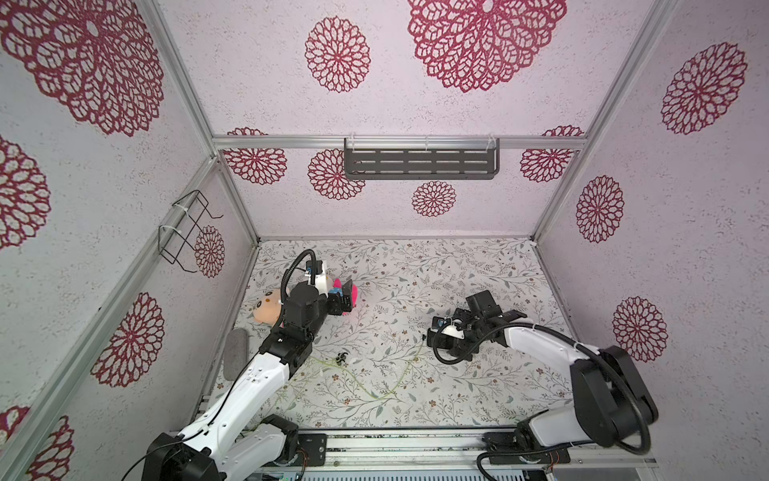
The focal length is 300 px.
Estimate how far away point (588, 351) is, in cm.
47.9
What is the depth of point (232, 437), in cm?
45.2
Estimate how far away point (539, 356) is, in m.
0.568
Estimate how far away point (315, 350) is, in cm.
93.1
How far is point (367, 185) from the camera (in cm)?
109.3
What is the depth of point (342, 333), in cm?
96.8
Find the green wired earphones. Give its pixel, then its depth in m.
(341, 359), 0.899 m
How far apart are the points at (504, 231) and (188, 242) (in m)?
1.146
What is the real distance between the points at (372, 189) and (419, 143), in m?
0.250
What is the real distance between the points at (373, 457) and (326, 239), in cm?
79.4
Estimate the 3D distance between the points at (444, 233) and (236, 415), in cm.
102.7
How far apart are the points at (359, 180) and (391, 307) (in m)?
0.470
